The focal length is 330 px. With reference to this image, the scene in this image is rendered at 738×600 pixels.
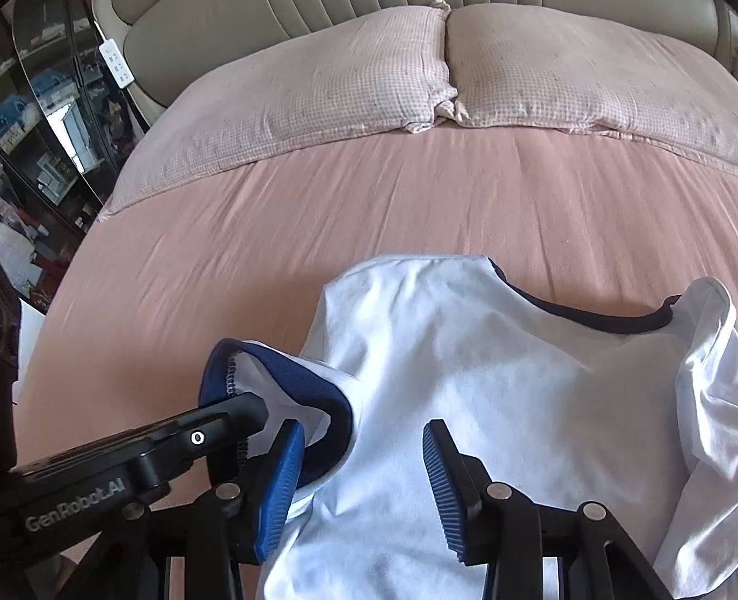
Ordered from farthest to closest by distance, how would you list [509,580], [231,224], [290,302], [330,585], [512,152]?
1. [231,224]
2. [512,152]
3. [290,302]
4. [330,585]
5. [509,580]

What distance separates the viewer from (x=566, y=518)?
5.7cm

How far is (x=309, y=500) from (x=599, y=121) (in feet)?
1.351

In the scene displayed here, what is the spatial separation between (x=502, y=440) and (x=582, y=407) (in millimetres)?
43

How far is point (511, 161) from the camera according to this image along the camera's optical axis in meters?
0.246

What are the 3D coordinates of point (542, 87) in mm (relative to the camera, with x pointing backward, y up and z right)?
(-253, 224, 174)

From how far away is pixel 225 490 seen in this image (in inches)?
2.60

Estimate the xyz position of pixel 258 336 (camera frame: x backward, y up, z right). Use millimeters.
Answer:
(-201, -22, -70)

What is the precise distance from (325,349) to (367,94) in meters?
0.284

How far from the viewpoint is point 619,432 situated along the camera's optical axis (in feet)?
0.371

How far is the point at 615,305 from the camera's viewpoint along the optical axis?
15.1 centimetres

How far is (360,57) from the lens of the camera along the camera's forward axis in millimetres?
342

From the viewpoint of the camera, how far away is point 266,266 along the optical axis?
0.785 ft

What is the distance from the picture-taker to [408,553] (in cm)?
11.0

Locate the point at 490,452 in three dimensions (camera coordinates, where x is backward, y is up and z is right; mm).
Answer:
(-129, -66, 54)

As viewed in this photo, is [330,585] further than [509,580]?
Yes

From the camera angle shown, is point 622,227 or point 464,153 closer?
point 622,227

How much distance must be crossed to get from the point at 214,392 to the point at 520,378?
0.454 ft

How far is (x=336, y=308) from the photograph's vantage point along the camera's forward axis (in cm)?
16.9

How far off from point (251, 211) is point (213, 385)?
0.216 meters

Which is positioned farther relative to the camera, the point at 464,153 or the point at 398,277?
the point at 464,153

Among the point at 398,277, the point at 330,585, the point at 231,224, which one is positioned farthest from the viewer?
the point at 231,224

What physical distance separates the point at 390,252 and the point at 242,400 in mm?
132
